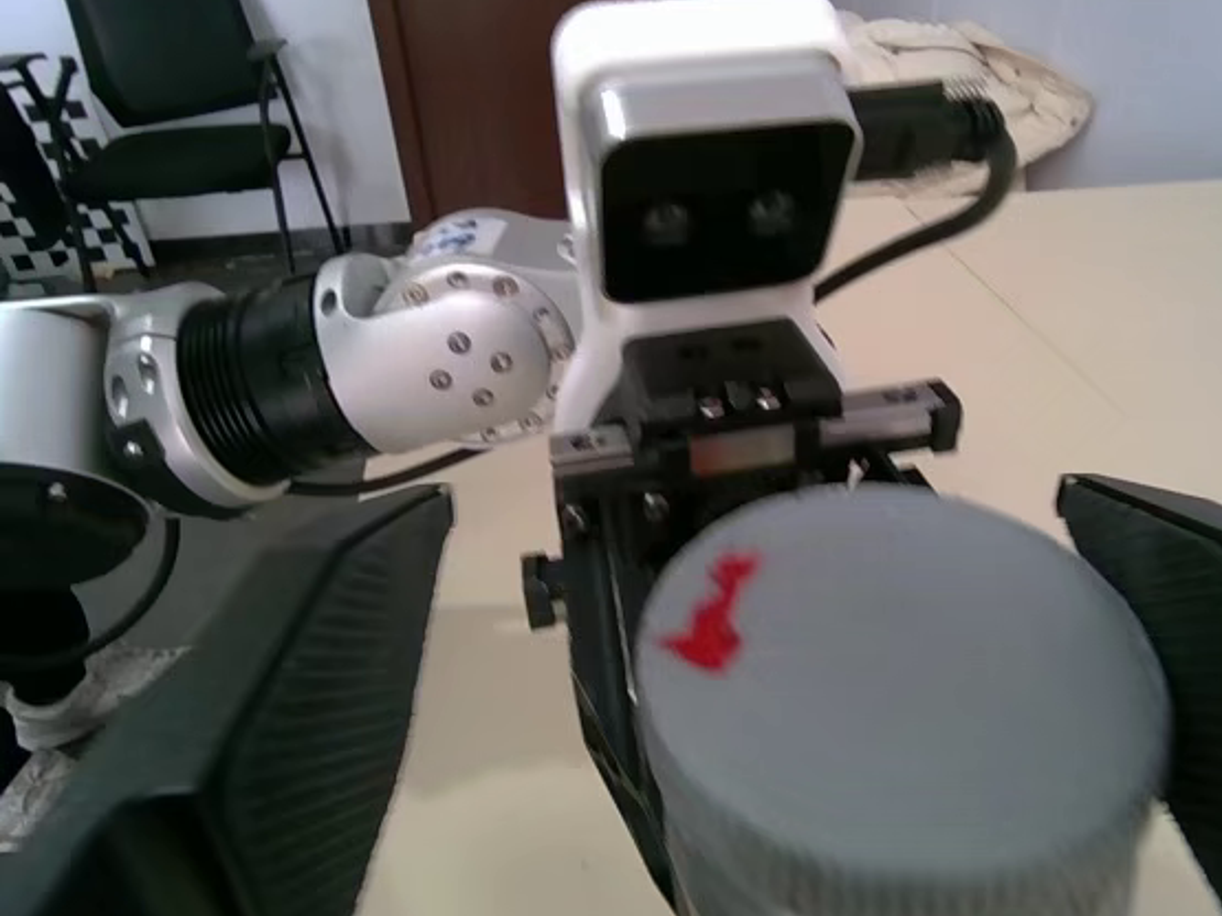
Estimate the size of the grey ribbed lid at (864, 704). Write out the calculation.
Actual size ~ 4.6 cm
Opposite edges: (641, 704), (1168, 704)
Size in pixels = 1168 - 641 = 527 px
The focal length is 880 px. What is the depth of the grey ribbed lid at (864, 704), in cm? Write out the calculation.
Depth = focal length * actual size / size in pixels = 880 * 4.6 / 527 = 7.7 cm
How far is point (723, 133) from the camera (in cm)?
12.2
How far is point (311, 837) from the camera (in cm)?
6.6
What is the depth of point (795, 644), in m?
0.080
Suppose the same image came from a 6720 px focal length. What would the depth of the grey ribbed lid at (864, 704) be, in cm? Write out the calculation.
Depth = focal length * actual size / size in pixels = 6720 * 4.6 / 527 = 58.7 cm
